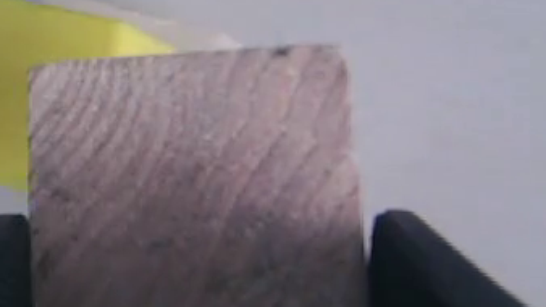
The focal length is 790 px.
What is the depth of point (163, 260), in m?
0.099
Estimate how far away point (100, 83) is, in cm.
11.5
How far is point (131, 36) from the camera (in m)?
0.255
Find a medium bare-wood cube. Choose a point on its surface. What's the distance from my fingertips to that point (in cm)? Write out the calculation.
Where the fingertips would meet: at (201, 274), depth ≈ 12.0 cm
Medium bare-wood cube: at (199, 260), depth ≈ 10.0 cm
Forward = object depth - fingertip depth = 10.0 - 12.0 = -2.0 cm
Right of the fingertips ≈ 0.0 cm
Down from the fingertips ≈ -0.7 cm
Total distance = √(forward² + right² + down²) = √((-2.0)² + 0.0² + (-0.7)²) = 2.1 cm
